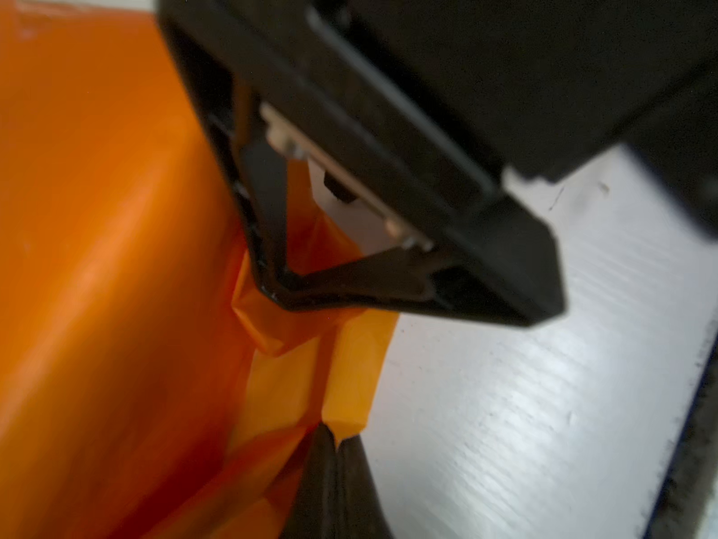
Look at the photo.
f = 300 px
Can you estimate how far pixel (395,444) is from pixel (590,262)? Use meters. Leave out the unit.
Answer: 0.100
What's the straight distance from pixel (482,426) over to pixel (118,141)? Use meters. Leave out the unit.
Answer: 0.132
I need to know: is pixel (490,498) over 0.05 m from the camera? (yes/no)
Answer: yes
